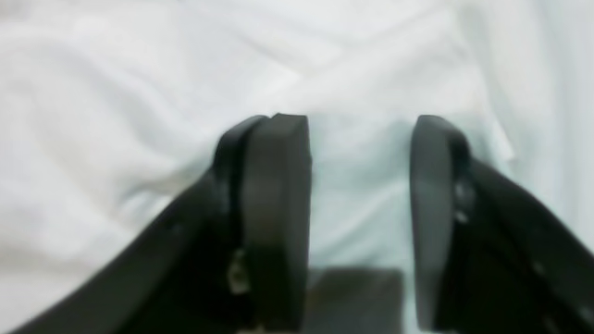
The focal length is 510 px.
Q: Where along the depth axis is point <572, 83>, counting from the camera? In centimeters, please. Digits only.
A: 11.9
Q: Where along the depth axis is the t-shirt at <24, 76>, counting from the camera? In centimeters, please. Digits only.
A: 12.8
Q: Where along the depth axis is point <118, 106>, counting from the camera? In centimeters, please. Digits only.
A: 12.5
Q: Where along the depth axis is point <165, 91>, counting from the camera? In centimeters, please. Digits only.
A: 12.6
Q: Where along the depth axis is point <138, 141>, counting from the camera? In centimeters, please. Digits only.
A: 12.4
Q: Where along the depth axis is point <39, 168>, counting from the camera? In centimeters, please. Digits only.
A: 12.6
